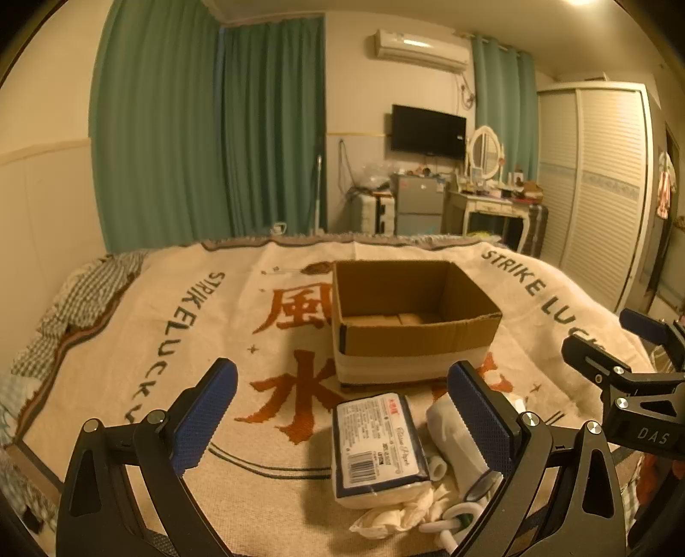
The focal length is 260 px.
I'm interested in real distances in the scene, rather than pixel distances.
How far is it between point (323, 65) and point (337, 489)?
253.5cm

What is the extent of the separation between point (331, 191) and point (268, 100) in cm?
101.6

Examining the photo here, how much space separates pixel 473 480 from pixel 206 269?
674mm

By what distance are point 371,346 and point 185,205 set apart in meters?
1.60

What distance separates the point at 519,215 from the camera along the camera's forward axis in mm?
1870

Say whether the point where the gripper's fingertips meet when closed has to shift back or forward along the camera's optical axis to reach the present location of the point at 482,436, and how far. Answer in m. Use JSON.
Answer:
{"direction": "back", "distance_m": 0.058}

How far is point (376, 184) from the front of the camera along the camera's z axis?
185.6cm

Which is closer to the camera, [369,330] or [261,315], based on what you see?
[369,330]

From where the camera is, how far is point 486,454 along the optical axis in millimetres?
67

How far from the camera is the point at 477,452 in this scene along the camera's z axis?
18.0 centimetres

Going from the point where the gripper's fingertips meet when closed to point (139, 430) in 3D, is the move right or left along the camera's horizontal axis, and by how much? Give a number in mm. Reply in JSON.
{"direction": "left", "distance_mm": 61}

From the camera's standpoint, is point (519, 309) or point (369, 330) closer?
point (369, 330)

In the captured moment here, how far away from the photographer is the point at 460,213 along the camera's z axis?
196.4 cm

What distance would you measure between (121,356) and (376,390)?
1.267 feet

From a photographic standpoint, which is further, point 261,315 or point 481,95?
point 481,95

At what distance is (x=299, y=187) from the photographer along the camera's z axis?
2.18m

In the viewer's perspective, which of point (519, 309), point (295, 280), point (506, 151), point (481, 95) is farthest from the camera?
point (506, 151)

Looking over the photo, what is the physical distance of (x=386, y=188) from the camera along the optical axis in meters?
1.87

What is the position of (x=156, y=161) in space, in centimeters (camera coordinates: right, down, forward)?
(-95.2, -65.7, 101.6)

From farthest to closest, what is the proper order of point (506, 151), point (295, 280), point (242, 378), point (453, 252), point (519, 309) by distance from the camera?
point (506, 151) > point (453, 252) > point (295, 280) > point (519, 309) > point (242, 378)

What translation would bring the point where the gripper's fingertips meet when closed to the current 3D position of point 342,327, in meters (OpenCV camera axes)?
(0.003, 0.007, 0.144)

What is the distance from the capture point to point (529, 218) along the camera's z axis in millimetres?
1886

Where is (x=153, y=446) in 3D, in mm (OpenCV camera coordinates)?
(-52, 44, 50)

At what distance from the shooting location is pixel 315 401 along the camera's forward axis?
315mm

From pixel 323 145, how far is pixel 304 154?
0.18m

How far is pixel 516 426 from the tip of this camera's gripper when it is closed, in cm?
9.0

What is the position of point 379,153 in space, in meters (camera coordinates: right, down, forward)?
(0.339, -1.140, 2.015)
